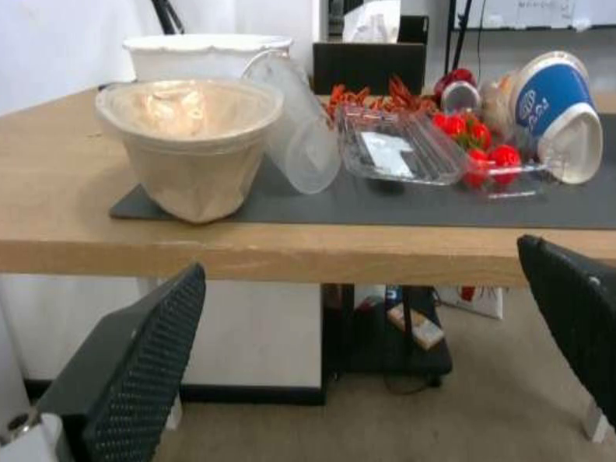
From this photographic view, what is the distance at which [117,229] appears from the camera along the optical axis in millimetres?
300

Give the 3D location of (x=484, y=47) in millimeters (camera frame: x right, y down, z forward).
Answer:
(1295, -1012, 2706)

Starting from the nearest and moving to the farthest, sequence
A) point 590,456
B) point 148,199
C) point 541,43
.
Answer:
point 148,199 < point 590,456 < point 541,43

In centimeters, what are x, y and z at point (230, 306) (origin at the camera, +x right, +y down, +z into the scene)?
(-21.3, 15.8, 106.2)

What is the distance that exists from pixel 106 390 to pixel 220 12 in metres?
0.857

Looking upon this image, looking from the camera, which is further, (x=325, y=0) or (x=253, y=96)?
(x=325, y=0)

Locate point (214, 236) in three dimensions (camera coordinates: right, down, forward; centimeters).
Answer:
(-6.9, 0.4, 28.6)

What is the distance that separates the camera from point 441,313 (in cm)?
148.7

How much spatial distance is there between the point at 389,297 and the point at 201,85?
3.723ft

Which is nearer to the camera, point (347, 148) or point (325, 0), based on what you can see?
point (347, 148)

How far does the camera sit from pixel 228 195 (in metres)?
0.283

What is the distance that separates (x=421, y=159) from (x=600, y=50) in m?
3.207

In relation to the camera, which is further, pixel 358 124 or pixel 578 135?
pixel 358 124

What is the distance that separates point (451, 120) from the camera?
1.310 ft

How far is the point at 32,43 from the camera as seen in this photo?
2.878 ft

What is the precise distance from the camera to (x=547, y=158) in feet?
1.162

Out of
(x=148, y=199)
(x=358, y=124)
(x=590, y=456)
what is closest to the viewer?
(x=148, y=199)

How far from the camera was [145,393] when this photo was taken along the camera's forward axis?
8.6 cm

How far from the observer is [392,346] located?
1223mm

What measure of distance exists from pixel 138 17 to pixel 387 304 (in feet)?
3.358

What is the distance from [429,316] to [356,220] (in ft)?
3.696

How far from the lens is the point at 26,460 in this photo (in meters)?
0.062

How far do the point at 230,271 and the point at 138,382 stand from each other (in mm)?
197
